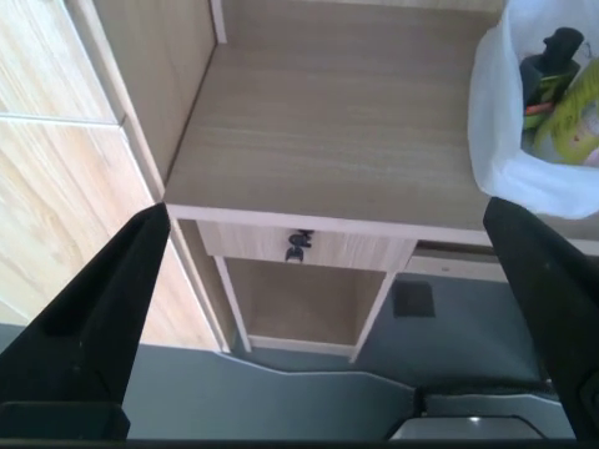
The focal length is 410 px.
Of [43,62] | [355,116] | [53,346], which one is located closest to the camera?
[53,346]

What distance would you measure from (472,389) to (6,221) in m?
1.045

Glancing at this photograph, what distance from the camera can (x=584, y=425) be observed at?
0.288ft

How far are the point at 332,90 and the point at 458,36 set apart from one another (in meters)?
0.254

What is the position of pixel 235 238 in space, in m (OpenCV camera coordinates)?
(-0.084, 0.019, 0.535)

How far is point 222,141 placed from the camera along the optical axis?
52.6 centimetres

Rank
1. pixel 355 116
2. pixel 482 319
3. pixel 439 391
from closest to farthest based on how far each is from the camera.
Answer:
1. pixel 355 116
2. pixel 439 391
3. pixel 482 319

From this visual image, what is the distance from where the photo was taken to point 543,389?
40.60 inches

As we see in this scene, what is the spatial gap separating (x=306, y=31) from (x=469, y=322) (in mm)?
860

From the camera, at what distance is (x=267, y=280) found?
40.56 inches

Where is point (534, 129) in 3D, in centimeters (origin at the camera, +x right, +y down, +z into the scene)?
(30.3, -12.3, 54.0)

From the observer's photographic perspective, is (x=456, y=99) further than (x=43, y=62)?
Yes

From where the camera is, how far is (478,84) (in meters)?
0.519

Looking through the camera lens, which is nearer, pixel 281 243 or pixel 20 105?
pixel 20 105

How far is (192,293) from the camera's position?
2.326 ft

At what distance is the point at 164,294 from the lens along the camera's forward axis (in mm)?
734

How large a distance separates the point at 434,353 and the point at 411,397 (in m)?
0.132

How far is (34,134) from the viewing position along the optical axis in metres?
0.403

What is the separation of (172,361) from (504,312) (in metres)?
0.901

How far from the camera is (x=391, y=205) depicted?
47.6 cm

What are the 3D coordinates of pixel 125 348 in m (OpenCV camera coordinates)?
(-0.042, 0.030, 0.097)

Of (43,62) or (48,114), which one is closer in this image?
(43,62)

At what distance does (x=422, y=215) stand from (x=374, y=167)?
0.084m
